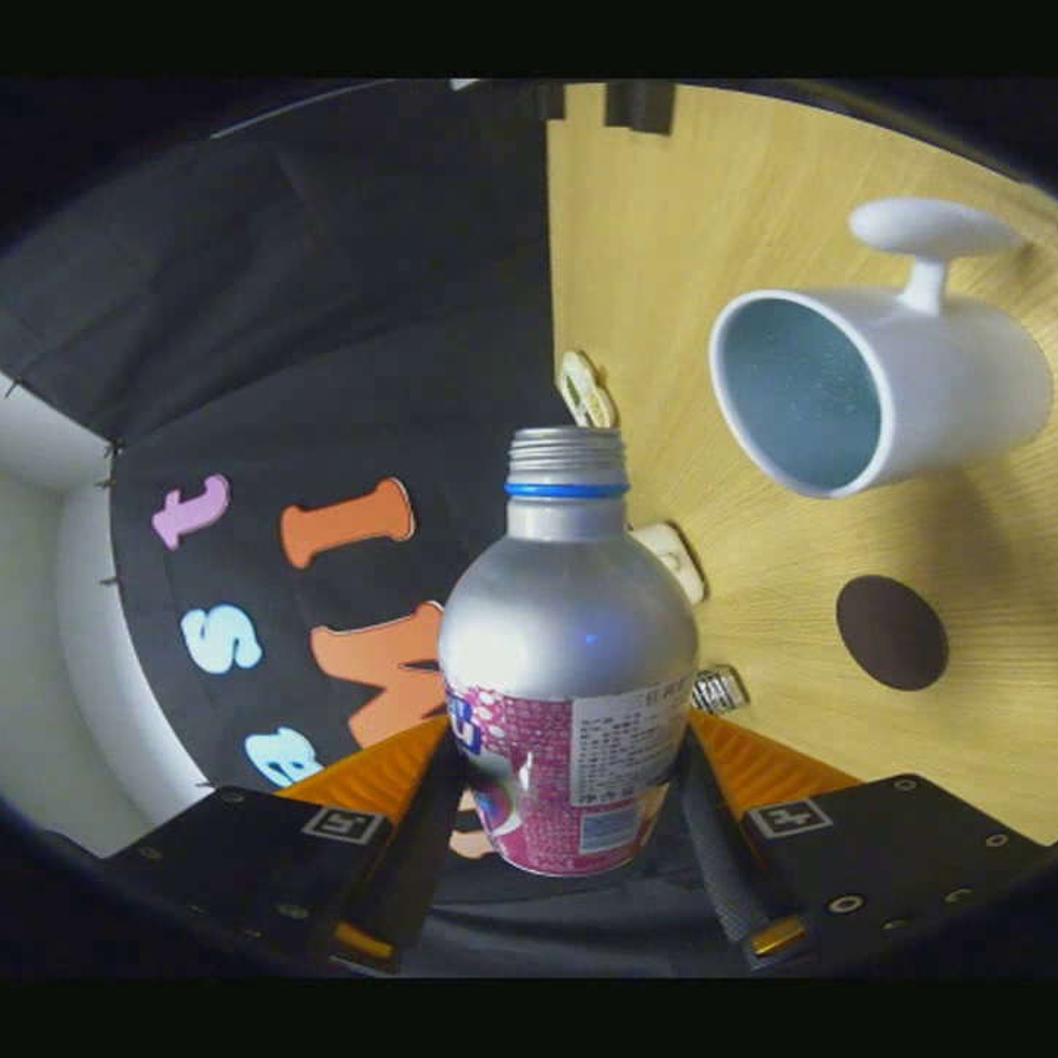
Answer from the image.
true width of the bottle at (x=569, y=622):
5.8 centimetres
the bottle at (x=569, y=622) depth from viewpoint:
9.3 centimetres
